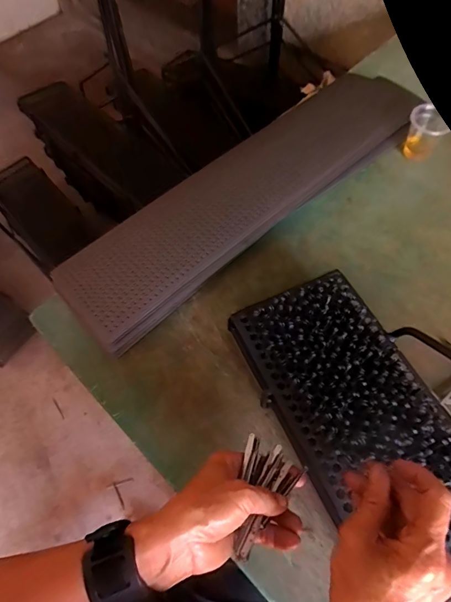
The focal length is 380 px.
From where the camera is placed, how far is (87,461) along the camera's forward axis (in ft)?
3.20

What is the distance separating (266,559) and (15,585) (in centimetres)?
22.1

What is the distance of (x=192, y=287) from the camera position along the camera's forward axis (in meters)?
0.49

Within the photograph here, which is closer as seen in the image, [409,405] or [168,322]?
[409,405]

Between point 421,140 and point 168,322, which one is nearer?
point 168,322

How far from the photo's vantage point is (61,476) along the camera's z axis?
0.95 m

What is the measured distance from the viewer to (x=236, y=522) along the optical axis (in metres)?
0.28

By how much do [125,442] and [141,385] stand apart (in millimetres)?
633

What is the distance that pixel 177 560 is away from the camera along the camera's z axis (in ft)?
0.88

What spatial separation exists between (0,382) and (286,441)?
915 millimetres

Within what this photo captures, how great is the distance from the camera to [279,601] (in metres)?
0.35

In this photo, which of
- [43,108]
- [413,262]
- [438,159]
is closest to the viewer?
[413,262]

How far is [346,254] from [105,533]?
44.5 centimetres

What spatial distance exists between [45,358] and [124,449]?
0.34m

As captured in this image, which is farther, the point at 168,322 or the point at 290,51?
the point at 290,51

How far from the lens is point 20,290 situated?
136.3cm

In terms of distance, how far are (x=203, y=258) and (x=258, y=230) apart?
0.292 feet

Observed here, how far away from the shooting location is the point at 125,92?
869mm

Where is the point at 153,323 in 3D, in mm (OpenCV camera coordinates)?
(-92, 29, 485)

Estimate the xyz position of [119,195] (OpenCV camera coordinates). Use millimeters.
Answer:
(-302, -300, 1083)

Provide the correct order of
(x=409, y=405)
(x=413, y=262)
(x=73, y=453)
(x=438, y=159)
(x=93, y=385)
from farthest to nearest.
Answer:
1. (x=73, y=453)
2. (x=438, y=159)
3. (x=413, y=262)
4. (x=93, y=385)
5. (x=409, y=405)

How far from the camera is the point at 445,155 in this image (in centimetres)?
61.2

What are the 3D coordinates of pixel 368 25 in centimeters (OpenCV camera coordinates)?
(38.4, -74.0, 102.7)
